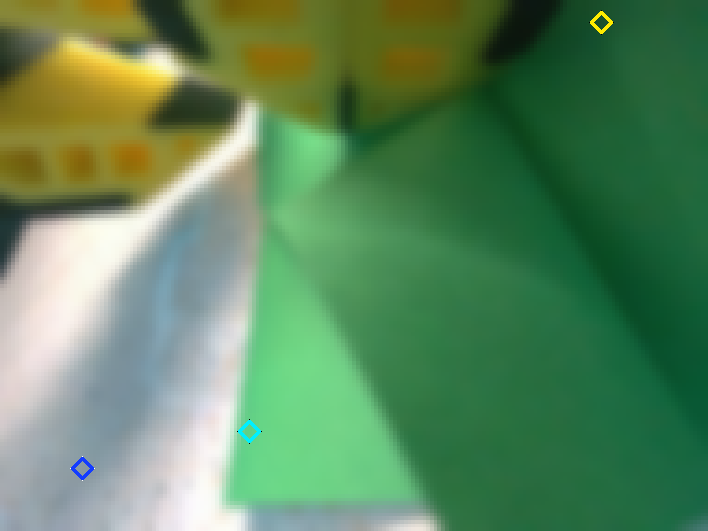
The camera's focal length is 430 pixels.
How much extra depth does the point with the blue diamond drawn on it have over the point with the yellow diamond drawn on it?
roughly 70 mm
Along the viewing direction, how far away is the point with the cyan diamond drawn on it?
roughly 75 mm
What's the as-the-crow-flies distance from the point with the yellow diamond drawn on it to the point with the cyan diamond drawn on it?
roughly 83 mm
